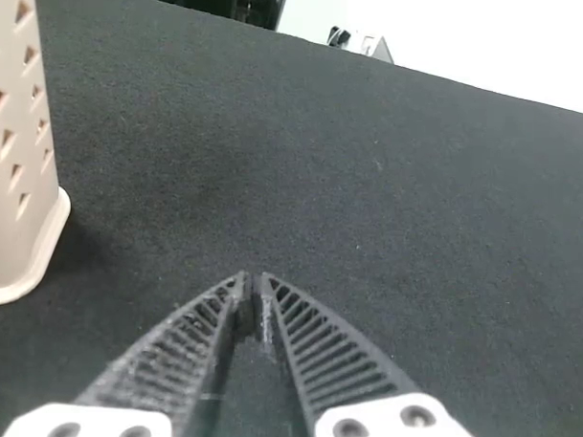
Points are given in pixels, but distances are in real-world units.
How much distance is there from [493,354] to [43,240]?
24.5cm

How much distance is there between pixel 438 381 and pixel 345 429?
169mm

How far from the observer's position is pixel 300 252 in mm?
256

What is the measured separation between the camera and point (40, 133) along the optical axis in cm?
19.3

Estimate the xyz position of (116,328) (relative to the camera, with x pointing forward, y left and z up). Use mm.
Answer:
(201, 81, -51)

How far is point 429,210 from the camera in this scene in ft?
1.019

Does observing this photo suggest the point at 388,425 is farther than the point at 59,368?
No

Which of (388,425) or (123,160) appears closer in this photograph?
(388,425)

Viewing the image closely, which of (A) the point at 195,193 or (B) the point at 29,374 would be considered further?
(A) the point at 195,193

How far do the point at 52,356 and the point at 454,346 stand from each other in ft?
0.659

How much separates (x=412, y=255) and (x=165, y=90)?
0.210 metres

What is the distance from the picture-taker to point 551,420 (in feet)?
0.760

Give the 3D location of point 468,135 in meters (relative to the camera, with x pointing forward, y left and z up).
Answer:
(0.397, -0.160, 0.076)

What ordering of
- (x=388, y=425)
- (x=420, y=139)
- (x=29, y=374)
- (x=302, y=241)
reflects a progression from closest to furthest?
(x=388, y=425)
(x=29, y=374)
(x=302, y=241)
(x=420, y=139)

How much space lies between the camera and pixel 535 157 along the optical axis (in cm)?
40.8

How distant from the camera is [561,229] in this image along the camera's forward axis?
340 millimetres

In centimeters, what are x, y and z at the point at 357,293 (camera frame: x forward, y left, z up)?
(24.9, -3.7, -4.2)

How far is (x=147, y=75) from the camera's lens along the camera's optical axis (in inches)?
12.63

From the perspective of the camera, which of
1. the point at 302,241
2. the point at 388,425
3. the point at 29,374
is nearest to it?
the point at 388,425

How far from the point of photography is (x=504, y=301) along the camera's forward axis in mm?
274

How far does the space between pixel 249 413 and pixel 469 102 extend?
1.239ft

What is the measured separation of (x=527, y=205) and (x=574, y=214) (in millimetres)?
44

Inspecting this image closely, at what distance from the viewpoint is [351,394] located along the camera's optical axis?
8.9 cm
